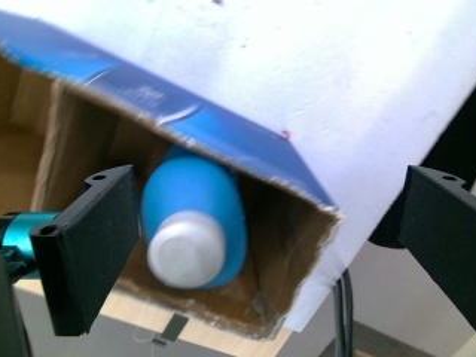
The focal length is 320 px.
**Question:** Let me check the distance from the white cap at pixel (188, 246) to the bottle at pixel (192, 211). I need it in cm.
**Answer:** 1.7 centimeters.

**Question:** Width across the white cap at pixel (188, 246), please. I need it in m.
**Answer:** 0.033 meters.

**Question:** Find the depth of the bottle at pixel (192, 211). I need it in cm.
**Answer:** 14.6 centimeters.

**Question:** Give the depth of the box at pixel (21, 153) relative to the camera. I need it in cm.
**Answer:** 26.9 centimeters.

